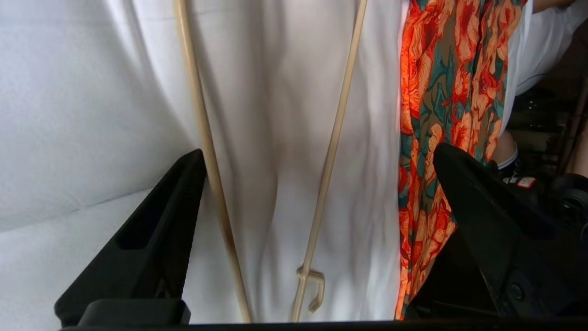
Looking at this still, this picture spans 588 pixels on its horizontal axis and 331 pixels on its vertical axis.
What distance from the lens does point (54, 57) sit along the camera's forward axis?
67 mm

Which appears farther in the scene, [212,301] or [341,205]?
[341,205]

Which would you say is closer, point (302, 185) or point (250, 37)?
point (250, 37)

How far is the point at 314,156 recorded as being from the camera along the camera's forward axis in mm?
158

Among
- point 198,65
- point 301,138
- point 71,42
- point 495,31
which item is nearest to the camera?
point 71,42

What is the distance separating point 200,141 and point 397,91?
176 millimetres

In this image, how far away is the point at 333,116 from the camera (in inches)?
6.52

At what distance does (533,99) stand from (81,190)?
1.739 metres

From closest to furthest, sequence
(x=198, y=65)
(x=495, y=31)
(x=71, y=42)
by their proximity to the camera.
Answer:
(x=71, y=42), (x=198, y=65), (x=495, y=31)

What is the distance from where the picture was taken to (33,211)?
0.071m

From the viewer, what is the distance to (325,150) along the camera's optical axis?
164 millimetres

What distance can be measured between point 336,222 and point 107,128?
0.139m

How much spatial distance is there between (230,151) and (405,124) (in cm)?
18.3

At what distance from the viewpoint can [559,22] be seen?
129.1 centimetres

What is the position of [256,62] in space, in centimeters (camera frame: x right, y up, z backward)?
(-1.4, 4.1, -11.5)

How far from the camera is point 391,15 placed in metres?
0.201

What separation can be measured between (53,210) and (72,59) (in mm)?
38

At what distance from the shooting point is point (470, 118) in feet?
1.347

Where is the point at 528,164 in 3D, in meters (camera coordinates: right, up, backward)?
(1.163, 0.024, -1.453)

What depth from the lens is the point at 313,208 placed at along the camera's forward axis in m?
0.165

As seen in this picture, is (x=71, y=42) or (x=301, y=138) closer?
(x=71, y=42)

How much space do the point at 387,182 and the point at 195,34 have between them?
19.2cm

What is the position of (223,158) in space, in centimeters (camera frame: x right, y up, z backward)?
(-2.6, 0.4, -11.2)
